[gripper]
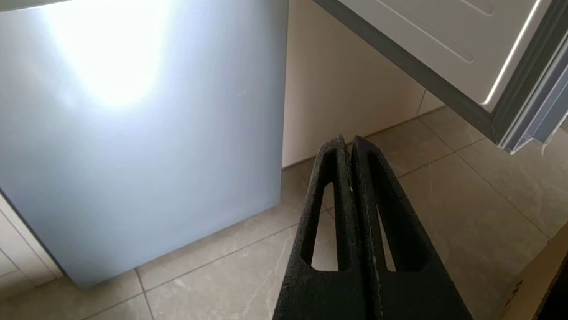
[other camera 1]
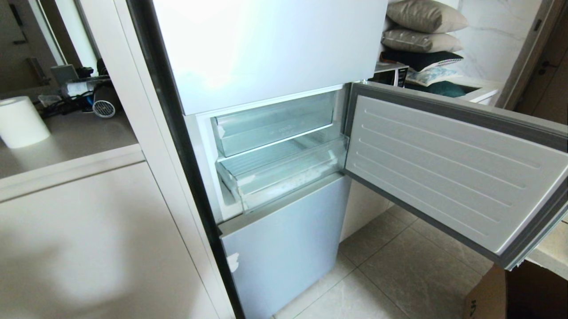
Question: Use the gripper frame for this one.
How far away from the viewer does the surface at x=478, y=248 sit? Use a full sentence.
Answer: The z-distance from the camera to the surface at x=478, y=248 is 125.1 centimeters.

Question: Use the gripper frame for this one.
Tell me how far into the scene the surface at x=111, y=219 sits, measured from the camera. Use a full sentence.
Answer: The distance from the camera to the surface at x=111, y=219 is 98.5 centimeters.

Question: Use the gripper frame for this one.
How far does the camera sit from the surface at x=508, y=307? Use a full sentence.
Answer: The estimated depth of the surface at x=508, y=307 from the camera is 100.7 centimeters.

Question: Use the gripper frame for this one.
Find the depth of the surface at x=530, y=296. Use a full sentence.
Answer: The surface at x=530, y=296 sits 86.3 centimeters from the camera.

